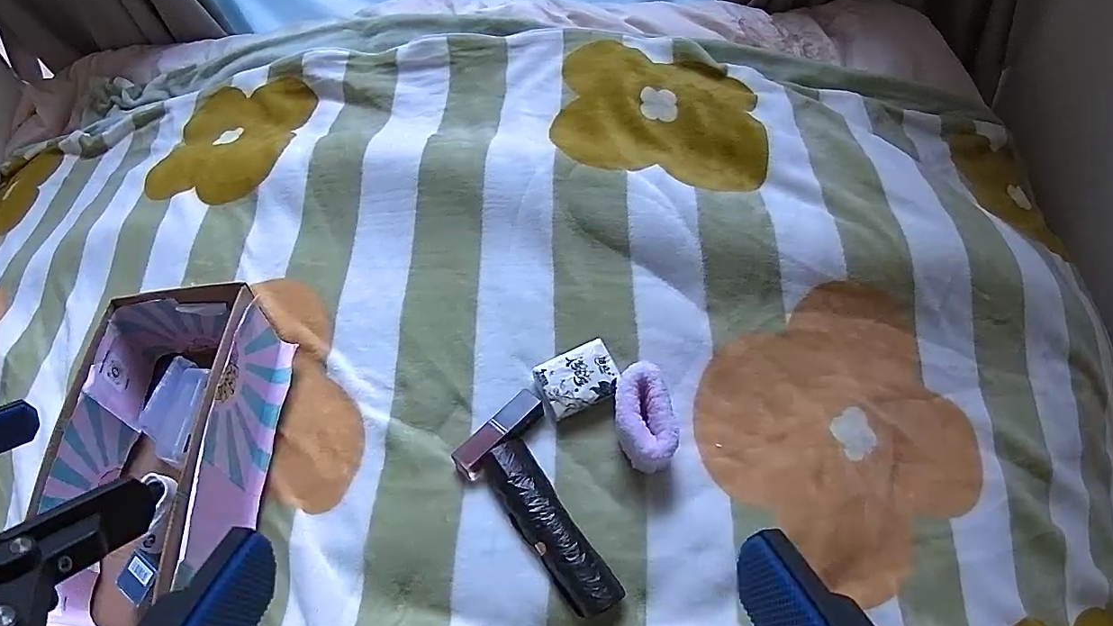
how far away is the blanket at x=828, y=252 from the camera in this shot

43cm.

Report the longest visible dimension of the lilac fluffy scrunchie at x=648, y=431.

8cm.

